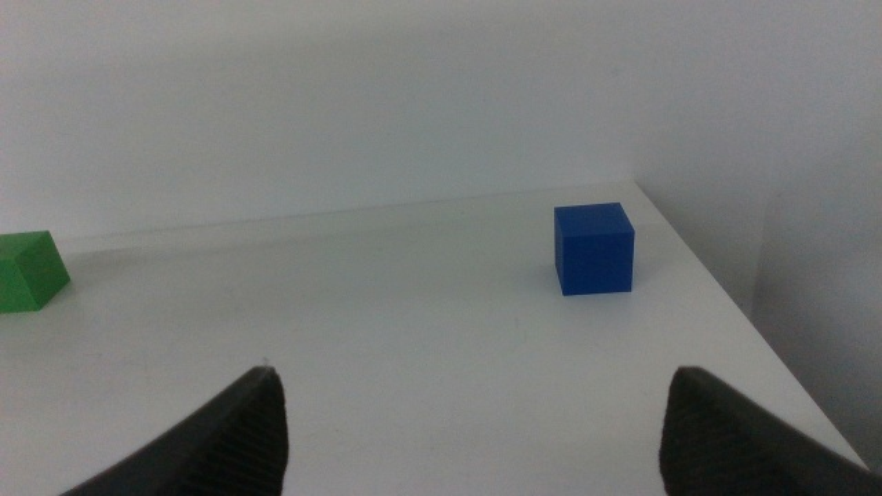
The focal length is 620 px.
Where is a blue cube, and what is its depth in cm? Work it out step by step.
Location: (593, 248)
Edge pixels: (591, 204), (598, 292)
Apparent size = √((598 − 591)² + (292 − 204)²) = 88 px
True size ≈ 6.7 cm
Distance from the camera = focal length × true size / apparent size = 620 × 6.7 / 88 = 47.2 cm
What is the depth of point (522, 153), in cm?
62.6
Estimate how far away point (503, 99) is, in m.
0.60
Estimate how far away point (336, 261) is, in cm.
55.6
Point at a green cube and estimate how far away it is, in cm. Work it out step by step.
Location: (31, 269)
Edge pixels: (35, 232), (35, 310)
Apparent size = 310 − 232 = 78 px
True size ≈ 6.9 cm
Distance from the camera = focal length × true size / apparent size = 620 × 6.9 / 78 = 54.8 cm
